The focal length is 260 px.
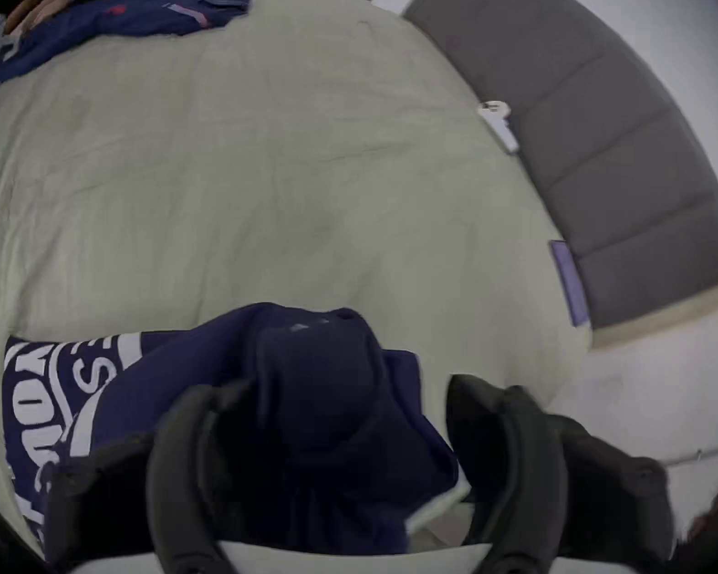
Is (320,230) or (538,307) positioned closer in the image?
(320,230)

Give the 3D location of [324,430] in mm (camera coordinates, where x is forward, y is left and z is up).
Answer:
(79, 12, -48)

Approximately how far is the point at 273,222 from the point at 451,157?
24.9 centimetres

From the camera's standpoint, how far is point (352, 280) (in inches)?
7.47

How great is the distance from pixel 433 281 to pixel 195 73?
323mm

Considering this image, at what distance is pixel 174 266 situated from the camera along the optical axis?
13.8 cm

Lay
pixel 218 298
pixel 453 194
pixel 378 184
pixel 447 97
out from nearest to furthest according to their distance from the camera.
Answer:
pixel 218 298
pixel 378 184
pixel 453 194
pixel 447 97

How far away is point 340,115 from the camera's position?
0.230m

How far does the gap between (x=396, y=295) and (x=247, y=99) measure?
8.98 inches

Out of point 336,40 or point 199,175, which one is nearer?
point 199,175

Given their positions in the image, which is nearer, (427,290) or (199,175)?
(199,175)

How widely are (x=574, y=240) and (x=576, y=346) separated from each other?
20.4cm

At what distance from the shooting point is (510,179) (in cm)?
36.1

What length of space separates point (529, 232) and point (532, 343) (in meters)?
0.174

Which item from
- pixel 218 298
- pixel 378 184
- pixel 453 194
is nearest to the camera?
pixel 218 298

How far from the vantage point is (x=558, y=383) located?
29.3 centimetres

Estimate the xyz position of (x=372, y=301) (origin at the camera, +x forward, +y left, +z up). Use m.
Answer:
(0.193, -0.010, -0.011)

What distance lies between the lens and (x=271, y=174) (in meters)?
0.181

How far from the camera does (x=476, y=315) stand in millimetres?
240

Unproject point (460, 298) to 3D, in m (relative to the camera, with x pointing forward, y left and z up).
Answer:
(0.235, -0.096, -0.012)

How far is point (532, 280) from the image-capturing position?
30.8 centimetres

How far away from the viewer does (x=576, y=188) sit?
35.4 cm

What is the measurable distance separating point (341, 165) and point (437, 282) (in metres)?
0.135
